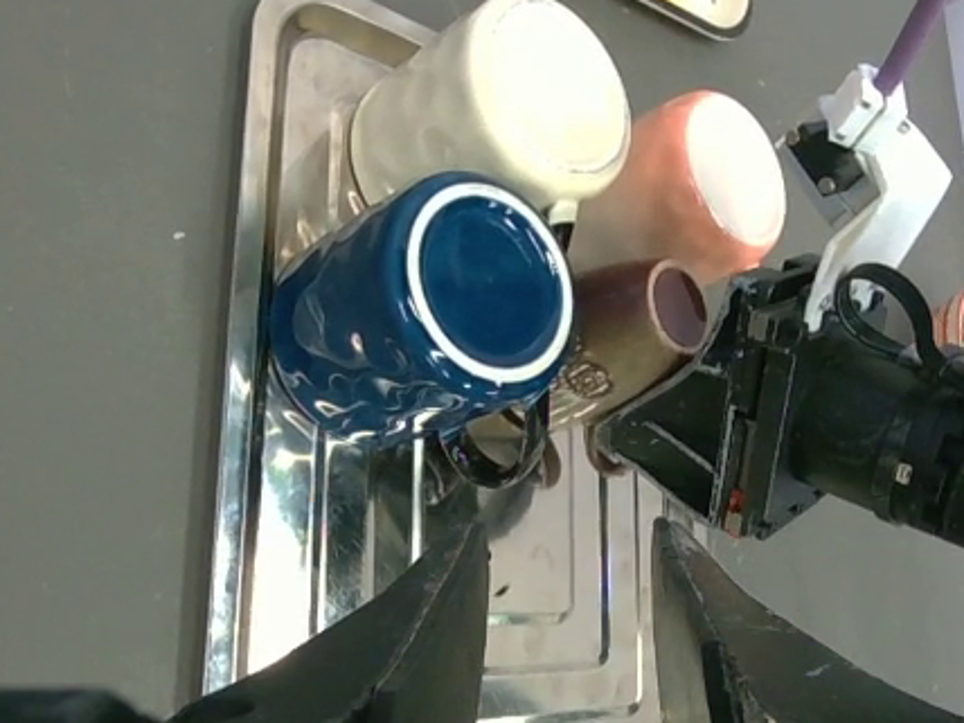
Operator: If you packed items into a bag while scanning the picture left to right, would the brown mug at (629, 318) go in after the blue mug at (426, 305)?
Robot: Yes.
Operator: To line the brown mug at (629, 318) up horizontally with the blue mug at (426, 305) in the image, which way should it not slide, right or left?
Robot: Right.
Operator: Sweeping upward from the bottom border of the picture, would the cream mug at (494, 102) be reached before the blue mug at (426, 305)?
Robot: No.
